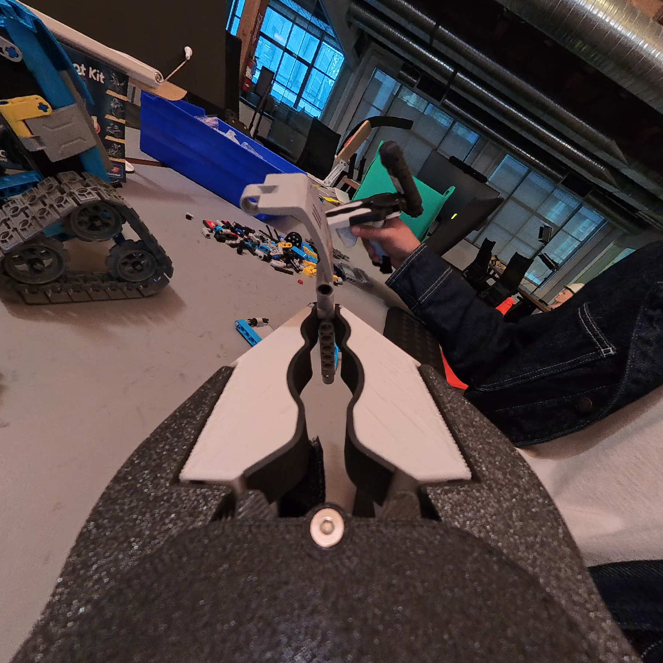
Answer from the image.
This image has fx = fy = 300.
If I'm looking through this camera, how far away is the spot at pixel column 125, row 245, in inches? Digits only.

9.4

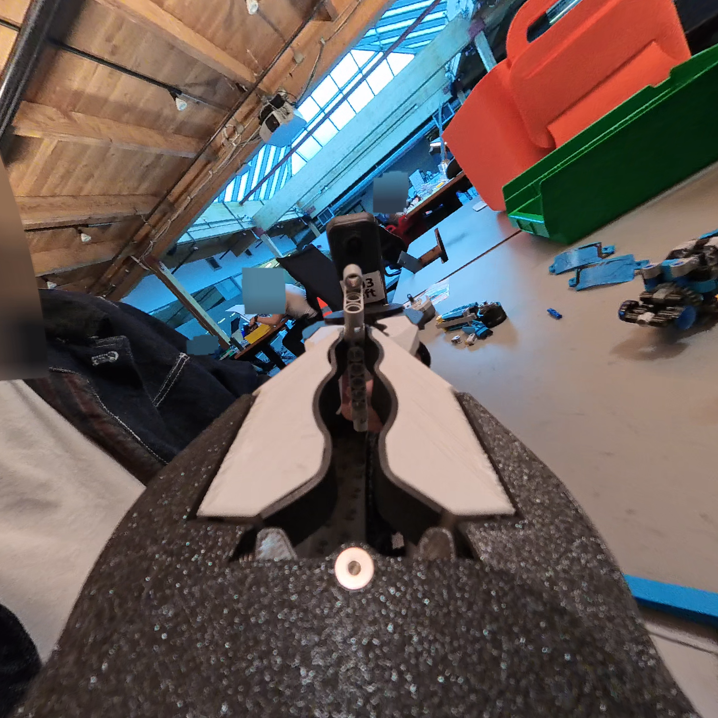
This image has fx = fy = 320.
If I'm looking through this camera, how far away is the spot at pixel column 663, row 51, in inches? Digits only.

21.0

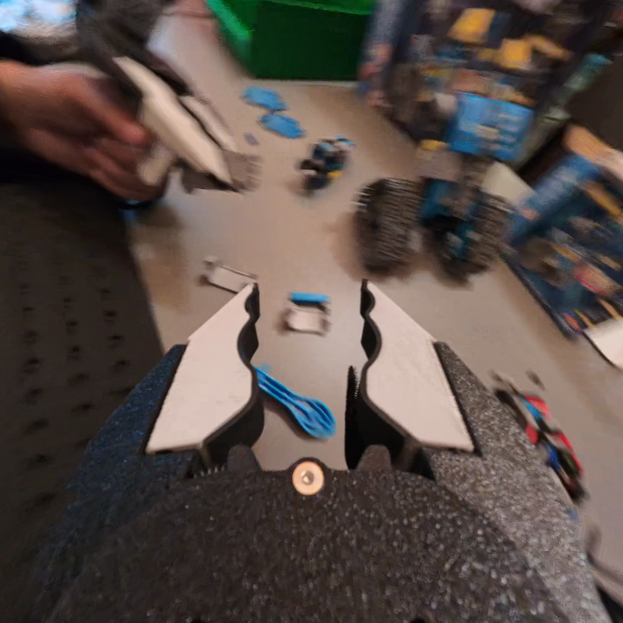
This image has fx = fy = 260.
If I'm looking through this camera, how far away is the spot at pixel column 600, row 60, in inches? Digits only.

11.8

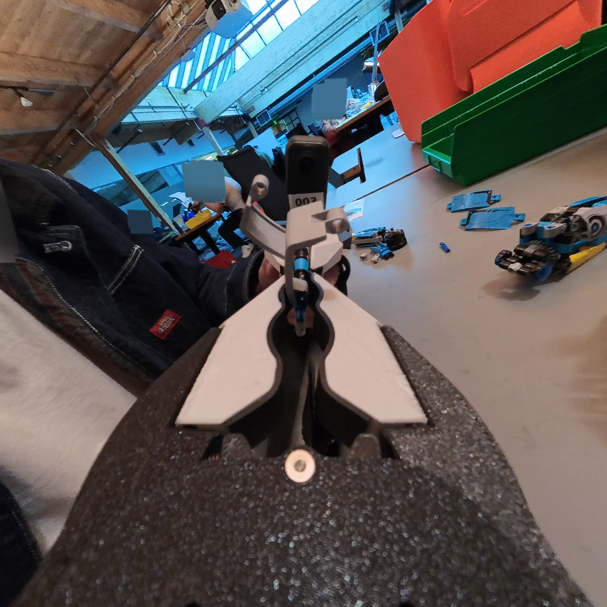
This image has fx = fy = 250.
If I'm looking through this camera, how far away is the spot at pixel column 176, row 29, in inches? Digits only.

147.4

